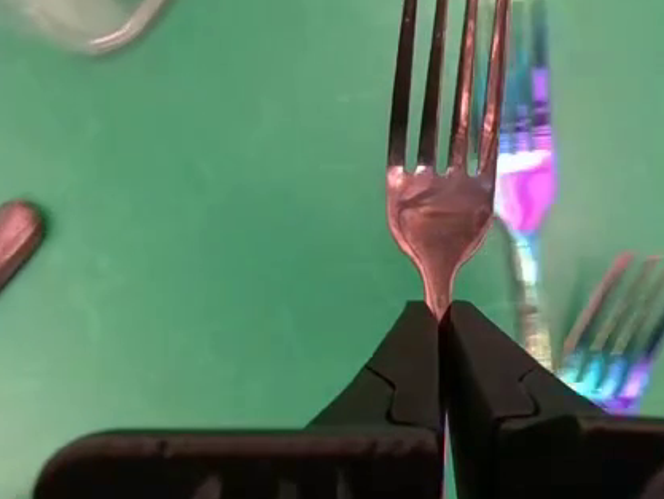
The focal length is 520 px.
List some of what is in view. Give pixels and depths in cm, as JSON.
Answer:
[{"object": "dark metal fork", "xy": [440, 212], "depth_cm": 11.1}]

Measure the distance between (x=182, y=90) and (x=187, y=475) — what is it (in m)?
0.177

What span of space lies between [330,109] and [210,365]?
100mm

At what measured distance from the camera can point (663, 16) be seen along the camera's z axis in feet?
0.528

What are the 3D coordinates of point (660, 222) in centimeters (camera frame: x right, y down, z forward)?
(10.8, -0.9, 16.1)

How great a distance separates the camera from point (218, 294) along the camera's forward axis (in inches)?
7.39

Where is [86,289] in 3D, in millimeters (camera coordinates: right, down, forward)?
(-90, 15, 197)

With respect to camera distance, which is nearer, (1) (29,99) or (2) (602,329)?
(2) (602,329)

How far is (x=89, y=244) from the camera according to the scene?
0.197 meters

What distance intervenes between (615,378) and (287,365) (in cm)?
11.0

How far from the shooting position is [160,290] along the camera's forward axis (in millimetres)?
192

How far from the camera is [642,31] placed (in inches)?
6.39

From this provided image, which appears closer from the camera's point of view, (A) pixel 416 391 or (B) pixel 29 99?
(A) pixel 416 391

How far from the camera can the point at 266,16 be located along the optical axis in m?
0.186

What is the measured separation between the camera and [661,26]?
16.1 centimetres

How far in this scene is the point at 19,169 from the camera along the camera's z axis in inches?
8.01

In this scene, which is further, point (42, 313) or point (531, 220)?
point (42, 313)

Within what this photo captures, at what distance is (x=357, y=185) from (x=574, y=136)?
75 mm
